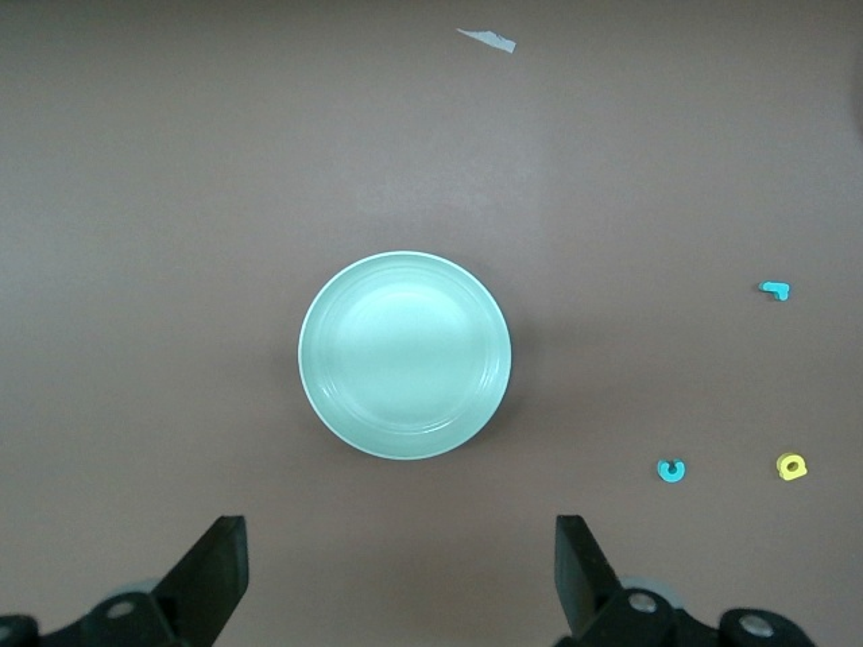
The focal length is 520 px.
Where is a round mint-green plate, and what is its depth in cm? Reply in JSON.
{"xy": [406, 353], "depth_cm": 50.9}
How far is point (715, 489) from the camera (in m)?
0.53
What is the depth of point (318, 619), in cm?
55.4
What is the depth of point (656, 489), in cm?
53.1
